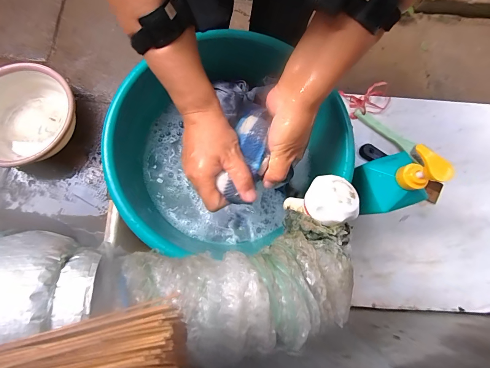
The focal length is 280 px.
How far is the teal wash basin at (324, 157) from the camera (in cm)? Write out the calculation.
Edges: (101, 142), (354, 142)
Actual size ≈ 40.4 cm
Size in the image = 354 - 101 = 253 px
Distance = focal length × actual size / size in the image = 280 × 40.4 / 253 = 44.7 cm
